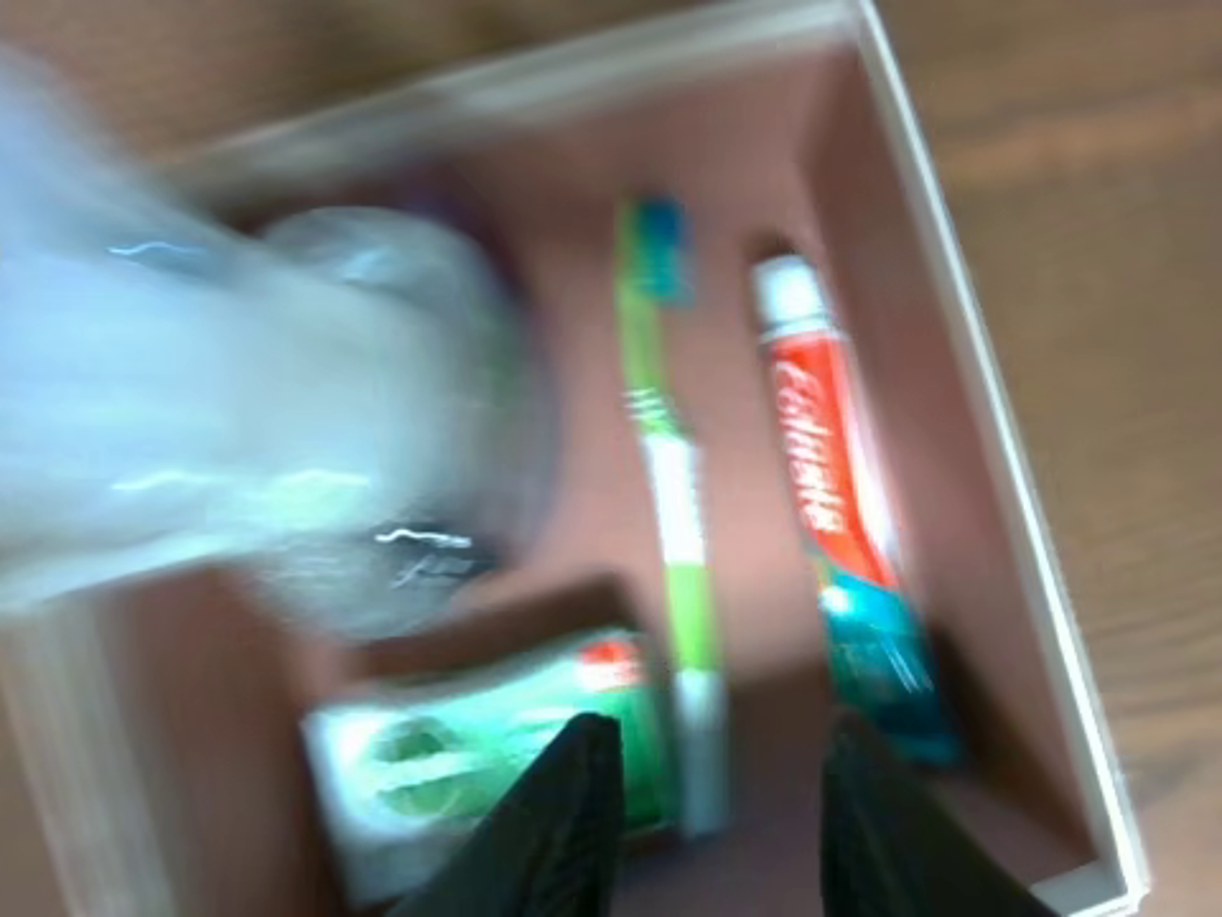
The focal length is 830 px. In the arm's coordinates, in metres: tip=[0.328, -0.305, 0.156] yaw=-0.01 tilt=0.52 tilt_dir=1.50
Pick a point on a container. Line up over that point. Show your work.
Container: at (120, 699)
Going straight down, the gripper lands at: (679, 604)
Gap right in the image: about -0.113 m
Gap up in the image: about -0.010 m
Image right, in the arm's axes = (cos(yaw), sin(yaw)) = (cos(-0.01), sin(-0.01)) = (1.000, -0.010)
Image up, in the arm's axes = (-sin(yaw), cos(yaw)) = (0.010, 1.000)
Move = gap right * image right + gap up * image up = -0.113 * (1.000, -0.010) + (-0.010) * (0.010, 1.000) = (-0.113, -0.009) m
New position = tip + move = (0.328, -0.305) + (-0.113, -0.009) = (0.215, -0.314) m
Distance to move = sqrt((-0.113)^2 + (-0.009)^2) = 0.113 m
Lined up already (within 0.02 m)? 0.113 >= 0.02, so no
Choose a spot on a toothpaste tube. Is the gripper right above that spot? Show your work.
Toothpaste tube: at (874, 627)
Going straight down, the gripper lands at: (679, 604)
Gap right in the image: about 0.058 m
Gap up in the image: about -0.005 m
Image right, in the arm's axes = (cos(yaw), sin(yaw)) = (cos(-0.01), sin(-0.01)) = (1.000, -0.010)
Image up, in the arm's axes = (-sin(yaw), cos(yaw)) = (0.010, 1.000)
Move = gap right * image right + gap up * image up = 0.058 * (1.000, -0.010) + (-0.005) * (0.010, 1.000) = (0.058, -0.006) m
New position = tip + move = (0.328, -0.305) + (0.058, -0.006) = (0.386, -0.311) m
Distance to move = sqrt(0.058^2 + (-0.006)^2) = 0.058 m
Lined up (within 0.02 m)? 0.058 >= 0.02, so no
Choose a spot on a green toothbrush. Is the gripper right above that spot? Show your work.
Green toothbrush: at (647, 220)
Going straight down, the gripper lands at: (679, 604)
Gap right in the image: about -0.012 m
Gap up in the image: about 0.119 m
Image right, in the arm's axes = (cos(yaw), sin(yaw)) = (cos(-0.01), sin(-0.01)) = (1.000, -0.010)
Image up, in the arm's axes = (-sin(yaw), cos(yaw)) = (0.010, 1.000)
Move = gap right * image right + gap up * image up = -0.012 * (1.000, -0.010) + 0.119 * (0.010, 1.000) = (-0.011, 0.119) m
New position = tip + move = (0.328, -0.305) + (-0.011, 0.119) = (0.317, -0.186) m
Distance to move = sqrt((-0.011)^2 + 0.119^2) = 0.120 m
Lined up (within 0.02 m)? 0.120 >= 0.02, so no
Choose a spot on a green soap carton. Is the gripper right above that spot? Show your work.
Green soap carton: at (426, 750)
Going straight down, the gripper lands at: (679, 604)
Gap right in the image: about -0.069 m
Gap up in the image: about -0.037 m
Image right, in the arm's axes = (cos(yaw), sin(yaw)) = (cos(-0.01), sin(-0.01)) = (1.000, -0.010)
Image up, in the arm's axes = (-sin(yaw), cos(yaw)) = (0.010, 1.000)
Move = gap right * image right + gap up * image up = -0.069 * (1.000, -0.010) + (-0.037) * (0.010, 1.000) = (-0.069, -0.036) m
New position = tip + move = (0.328, -0.305) + (-0.069, -0.036) = (0.259, -0.341) m
Distance to move = sqrt((-0.069)^2 + (-0.036)^2) = 0.078 m
Lined up (within 0.02 m)? 0.078 >= 0.02, so no
